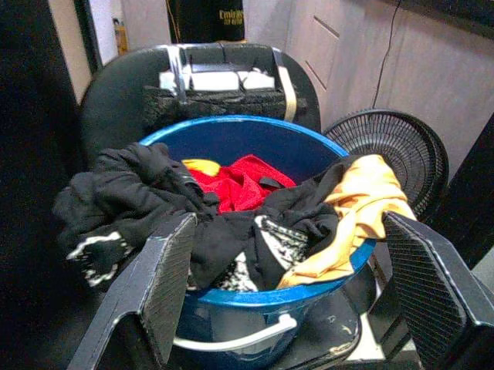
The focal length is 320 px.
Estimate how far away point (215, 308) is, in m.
0.258
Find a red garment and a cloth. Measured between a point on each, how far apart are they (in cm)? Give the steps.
Red garment: pixel (239, 190), depth: about 43.6 cm
Cloth: pixel (206, 166), depth: about 49.0 cm
Difference across the image: about 6.5 cm
Depth difference = 49.0 - 43.6 = 5.4 cm
Total distance = sqrt(difference across the image^2 + depth difference^2) = sqrt(6.5^2 + 5.4^2) = 8.5 cm
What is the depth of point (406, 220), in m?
0.098
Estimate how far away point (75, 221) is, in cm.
24.7
